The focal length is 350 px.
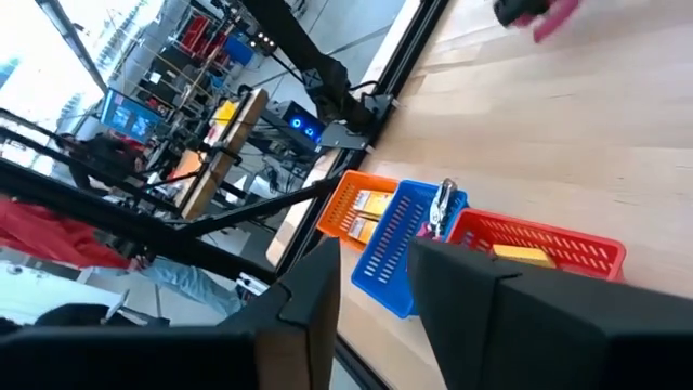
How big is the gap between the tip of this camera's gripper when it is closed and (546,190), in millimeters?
336

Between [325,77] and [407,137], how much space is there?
17.8cm

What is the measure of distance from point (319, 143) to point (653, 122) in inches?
24.00

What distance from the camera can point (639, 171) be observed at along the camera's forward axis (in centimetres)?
31.5

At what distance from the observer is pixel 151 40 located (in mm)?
4598

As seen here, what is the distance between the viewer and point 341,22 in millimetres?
4157

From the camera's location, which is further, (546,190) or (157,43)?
(157,43)

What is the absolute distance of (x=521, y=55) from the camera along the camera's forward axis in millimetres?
498

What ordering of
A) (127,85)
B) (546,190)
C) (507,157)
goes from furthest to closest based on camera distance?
(127,85) → (507,157) → (546,190)

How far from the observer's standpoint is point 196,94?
190.01 inches

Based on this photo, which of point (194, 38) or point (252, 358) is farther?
point (194, 38)

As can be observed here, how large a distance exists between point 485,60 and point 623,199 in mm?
321

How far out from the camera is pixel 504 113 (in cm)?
47.2

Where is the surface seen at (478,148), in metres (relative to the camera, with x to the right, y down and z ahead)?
(0.181, -0.060, 0.477)

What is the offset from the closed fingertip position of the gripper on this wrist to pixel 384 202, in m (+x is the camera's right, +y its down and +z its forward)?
(0.050, -0.005, 0.421)

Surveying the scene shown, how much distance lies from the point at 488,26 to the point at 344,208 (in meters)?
0.389

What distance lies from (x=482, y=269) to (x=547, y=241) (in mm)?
277

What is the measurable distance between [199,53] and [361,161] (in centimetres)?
493.0

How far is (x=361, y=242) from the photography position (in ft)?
1.804

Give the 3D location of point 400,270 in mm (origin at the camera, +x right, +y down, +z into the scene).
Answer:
(74, 102, 468)

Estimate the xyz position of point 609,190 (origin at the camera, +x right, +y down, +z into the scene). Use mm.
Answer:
(248, -3, 327)

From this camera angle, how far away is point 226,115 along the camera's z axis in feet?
6.554

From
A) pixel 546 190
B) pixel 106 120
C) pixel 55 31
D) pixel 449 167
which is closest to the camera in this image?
pixel 546 190

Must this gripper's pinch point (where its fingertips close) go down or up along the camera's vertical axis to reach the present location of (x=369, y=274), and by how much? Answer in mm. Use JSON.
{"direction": "down", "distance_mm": 89}

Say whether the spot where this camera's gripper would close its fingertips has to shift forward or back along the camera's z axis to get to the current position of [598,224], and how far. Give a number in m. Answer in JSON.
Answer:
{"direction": "forward", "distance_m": 0.210}

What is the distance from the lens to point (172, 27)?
4672 millimetres

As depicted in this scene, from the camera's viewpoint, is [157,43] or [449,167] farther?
[157,43]
